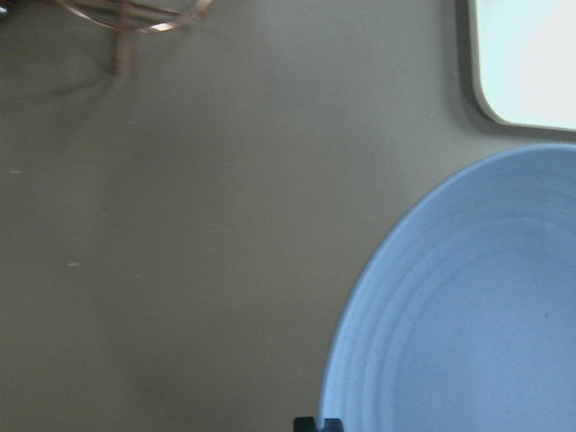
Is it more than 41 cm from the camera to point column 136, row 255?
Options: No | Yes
No
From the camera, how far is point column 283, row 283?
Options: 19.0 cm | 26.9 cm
26.9 cm
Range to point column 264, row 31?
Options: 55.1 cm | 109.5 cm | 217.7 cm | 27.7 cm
27.7 cm
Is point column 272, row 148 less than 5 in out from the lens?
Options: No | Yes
No
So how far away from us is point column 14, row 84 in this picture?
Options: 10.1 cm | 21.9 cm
21.9 cm
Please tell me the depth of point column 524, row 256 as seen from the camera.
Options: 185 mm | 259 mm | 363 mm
185 mm
